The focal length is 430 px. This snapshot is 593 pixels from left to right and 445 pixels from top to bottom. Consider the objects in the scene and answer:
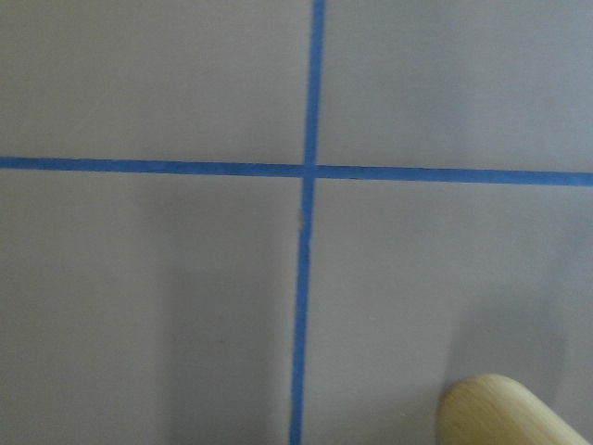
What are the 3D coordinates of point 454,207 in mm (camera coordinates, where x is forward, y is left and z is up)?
(327, -120, 11)

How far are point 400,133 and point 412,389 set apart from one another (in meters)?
0.200

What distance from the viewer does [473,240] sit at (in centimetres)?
32.7

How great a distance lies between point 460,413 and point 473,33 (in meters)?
0.277

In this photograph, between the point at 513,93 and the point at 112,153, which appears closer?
the point at 513,93

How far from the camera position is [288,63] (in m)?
0.332

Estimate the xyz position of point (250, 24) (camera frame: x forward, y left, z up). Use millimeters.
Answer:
(333, 37, 153)

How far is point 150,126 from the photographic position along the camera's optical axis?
342 mm

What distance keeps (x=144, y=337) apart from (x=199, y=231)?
0.325 ft

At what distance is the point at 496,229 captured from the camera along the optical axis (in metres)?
0.325

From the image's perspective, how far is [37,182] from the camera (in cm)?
35.1

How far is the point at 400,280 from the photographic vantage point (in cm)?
33.2

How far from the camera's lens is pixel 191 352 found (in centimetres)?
34.7

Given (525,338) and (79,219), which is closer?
(525,338)

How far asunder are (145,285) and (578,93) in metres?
0.364

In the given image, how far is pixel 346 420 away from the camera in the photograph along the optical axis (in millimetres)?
340

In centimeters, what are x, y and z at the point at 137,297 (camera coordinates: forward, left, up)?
(34.8, 13.0, -6.2)

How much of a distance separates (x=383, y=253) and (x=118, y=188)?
8.58 inches

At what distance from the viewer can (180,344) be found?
34.7 centimetres

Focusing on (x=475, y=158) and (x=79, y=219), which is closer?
(x=475, y=158)

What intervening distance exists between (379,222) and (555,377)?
0.588 feet
